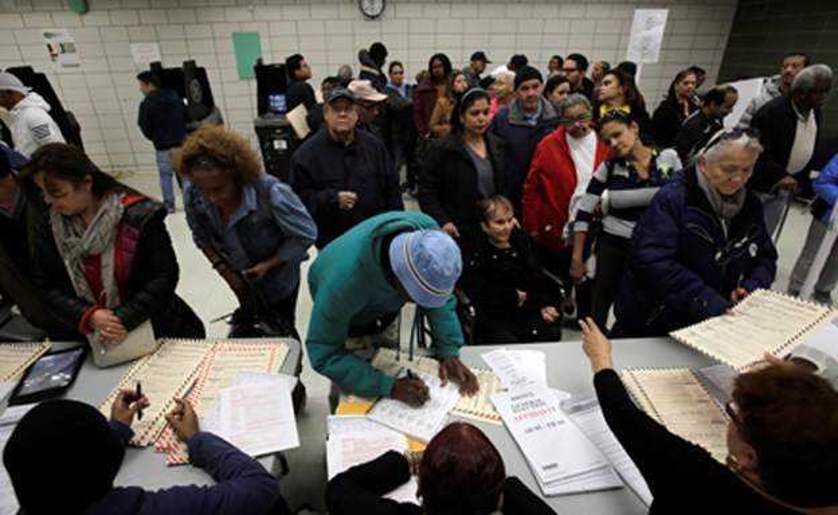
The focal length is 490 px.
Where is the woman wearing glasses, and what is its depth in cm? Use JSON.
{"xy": [562, 188], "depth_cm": 272.5}
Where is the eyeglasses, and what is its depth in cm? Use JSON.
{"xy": [729, 137], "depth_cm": 173.9}
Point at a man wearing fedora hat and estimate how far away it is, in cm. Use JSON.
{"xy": [380, 296], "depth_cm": 155.8}
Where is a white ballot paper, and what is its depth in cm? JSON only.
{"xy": [549, 437], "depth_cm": 144.6}
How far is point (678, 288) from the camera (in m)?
1.82
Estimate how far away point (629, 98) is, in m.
3.12
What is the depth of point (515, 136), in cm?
305.4
